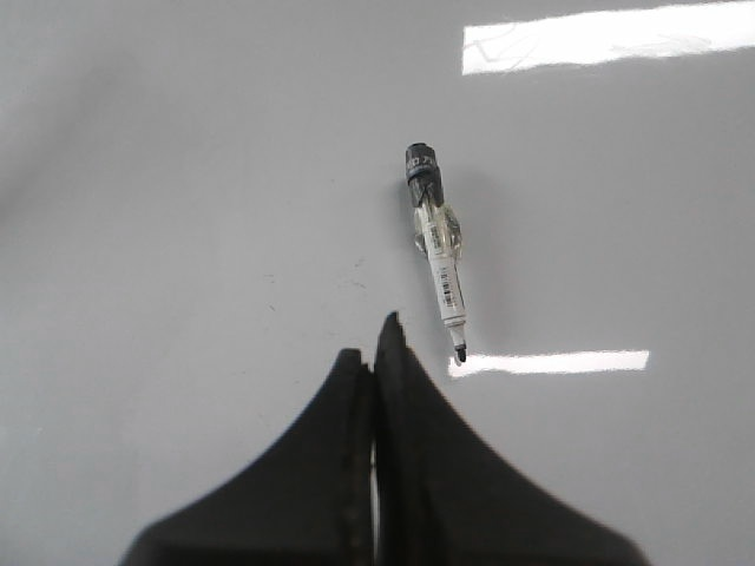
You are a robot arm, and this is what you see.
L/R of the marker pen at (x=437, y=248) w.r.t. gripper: right
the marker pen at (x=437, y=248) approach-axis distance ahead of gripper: 23.1 cm
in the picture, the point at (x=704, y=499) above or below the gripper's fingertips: below
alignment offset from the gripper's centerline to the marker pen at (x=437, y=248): right 3.9 cm, down 4.4 cm
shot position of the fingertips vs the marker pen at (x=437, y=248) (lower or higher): lower
